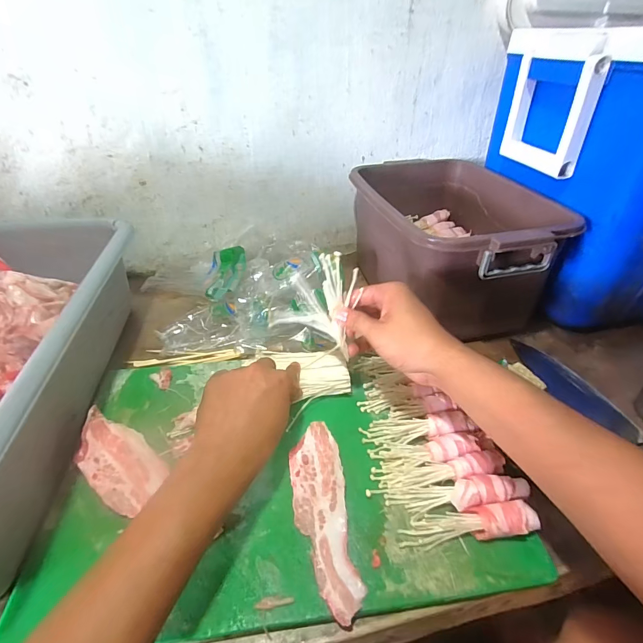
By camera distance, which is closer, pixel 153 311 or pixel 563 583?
pixel 563 583

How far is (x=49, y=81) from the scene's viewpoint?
1.806 ft

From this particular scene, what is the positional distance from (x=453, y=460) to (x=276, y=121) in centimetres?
58.0

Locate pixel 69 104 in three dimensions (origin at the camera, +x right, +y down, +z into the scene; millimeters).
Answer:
(-379, -325, 569)

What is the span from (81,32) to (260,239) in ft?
1.277

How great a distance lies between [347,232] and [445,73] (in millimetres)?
321

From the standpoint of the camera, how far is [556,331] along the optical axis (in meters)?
0.603

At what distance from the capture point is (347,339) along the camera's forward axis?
43.6cm

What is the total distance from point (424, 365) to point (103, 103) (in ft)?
2.004

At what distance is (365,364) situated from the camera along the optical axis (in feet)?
1.672

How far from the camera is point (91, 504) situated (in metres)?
0.365

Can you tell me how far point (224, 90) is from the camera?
598mm

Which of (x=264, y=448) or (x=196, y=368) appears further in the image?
(x=196, y=368)

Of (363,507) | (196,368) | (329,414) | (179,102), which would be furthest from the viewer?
(179,102)

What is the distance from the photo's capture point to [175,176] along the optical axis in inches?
25.64

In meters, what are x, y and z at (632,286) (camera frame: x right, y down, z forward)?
(0.439, -0.049, 0.535)

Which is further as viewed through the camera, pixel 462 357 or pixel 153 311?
pixel 153 311

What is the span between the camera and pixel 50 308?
0.421 metres

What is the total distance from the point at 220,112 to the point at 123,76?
142 mm

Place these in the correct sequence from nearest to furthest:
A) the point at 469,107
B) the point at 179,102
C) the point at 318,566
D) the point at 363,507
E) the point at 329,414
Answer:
the point at 318,566 → the point at 363,507 → the point at 329,414 → the point at 179,102 → the point at 469,107

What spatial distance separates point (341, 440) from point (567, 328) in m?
0.423

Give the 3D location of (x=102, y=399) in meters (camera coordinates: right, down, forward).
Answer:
(-0.267, 0.095, 0.463)

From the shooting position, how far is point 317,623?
0.295 metres
